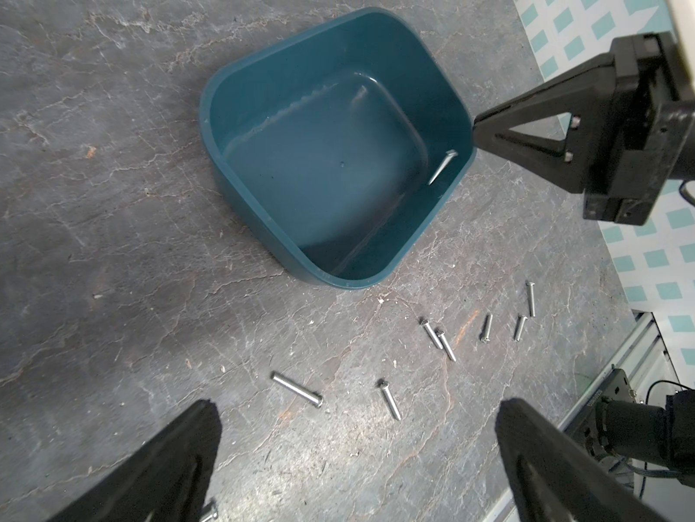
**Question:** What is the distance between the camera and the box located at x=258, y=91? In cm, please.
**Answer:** 21.6 centimeters

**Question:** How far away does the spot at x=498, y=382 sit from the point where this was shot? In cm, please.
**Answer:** 32.2 centimeters

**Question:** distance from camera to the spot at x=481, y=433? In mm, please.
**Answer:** 296 millimeters

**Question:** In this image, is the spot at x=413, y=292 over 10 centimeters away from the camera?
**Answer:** yes

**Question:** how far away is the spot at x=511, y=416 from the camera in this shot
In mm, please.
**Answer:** 91 millimeters

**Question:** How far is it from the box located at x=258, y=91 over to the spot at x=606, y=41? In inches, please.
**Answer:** 26.9 inches

